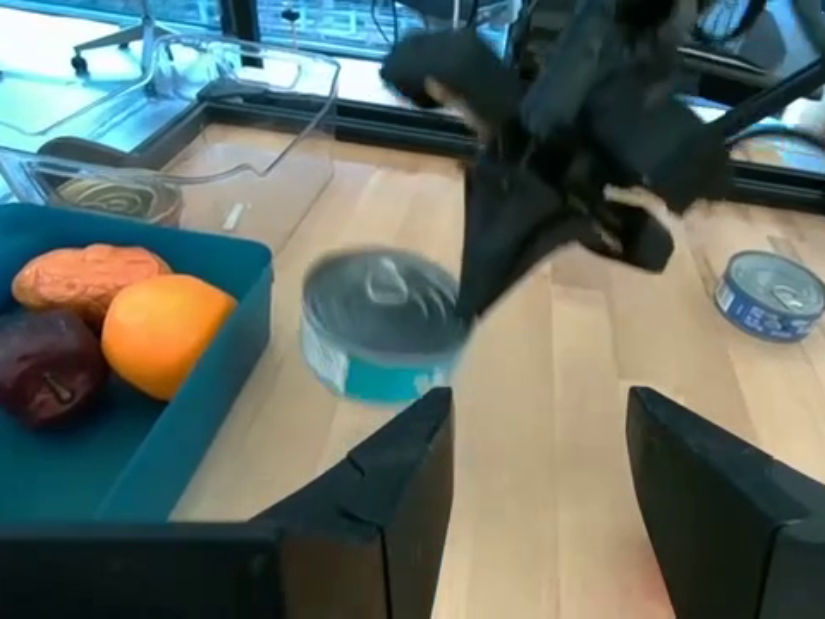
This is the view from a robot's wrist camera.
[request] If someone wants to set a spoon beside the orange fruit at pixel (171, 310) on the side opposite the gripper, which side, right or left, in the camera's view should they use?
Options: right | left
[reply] left
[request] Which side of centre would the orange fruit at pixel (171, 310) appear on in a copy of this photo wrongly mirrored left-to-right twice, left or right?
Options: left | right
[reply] left
